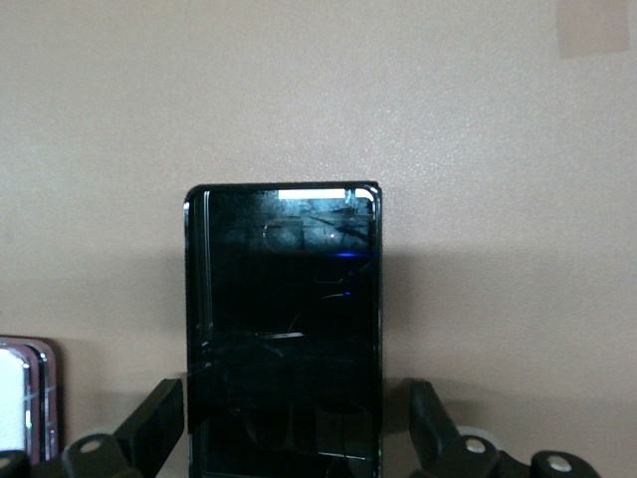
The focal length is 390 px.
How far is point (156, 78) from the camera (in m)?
0.143
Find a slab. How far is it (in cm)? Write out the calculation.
Pixel: (284, 330)
Endpoints: (186, 331), (381, 329)
Span in the image = √((381 - 186)² + (331 - 329)²) = 195 px
Actual span ≈ 6.7 cm
Depth = focal length · actual span / span in the image = 390 · 6.7 / 195 = 13.4 cm
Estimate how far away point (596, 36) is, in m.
0.130
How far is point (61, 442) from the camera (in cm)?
15.6
